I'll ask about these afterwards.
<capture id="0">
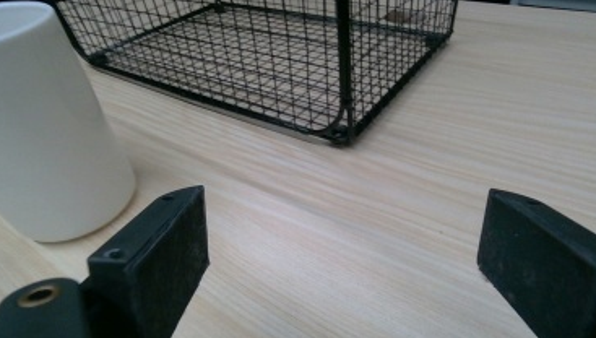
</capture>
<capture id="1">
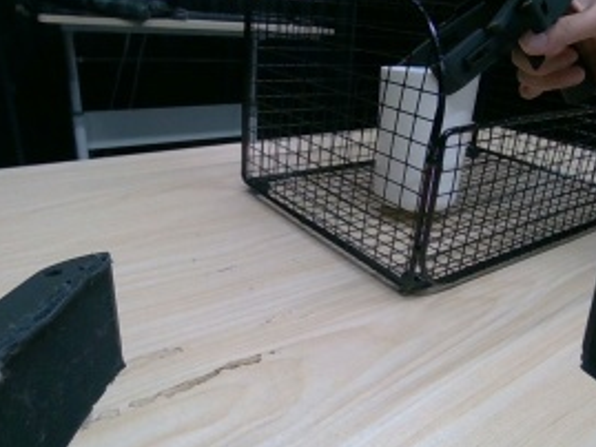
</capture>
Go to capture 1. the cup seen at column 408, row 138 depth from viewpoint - 33.4 centimeters
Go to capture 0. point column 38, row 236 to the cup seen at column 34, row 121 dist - 6.9 centimeters
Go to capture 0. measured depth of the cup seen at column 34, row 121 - 15.0 centimeters
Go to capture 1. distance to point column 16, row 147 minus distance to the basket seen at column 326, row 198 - 122.9 centimeters
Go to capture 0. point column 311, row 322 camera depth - 14.5 centimeters
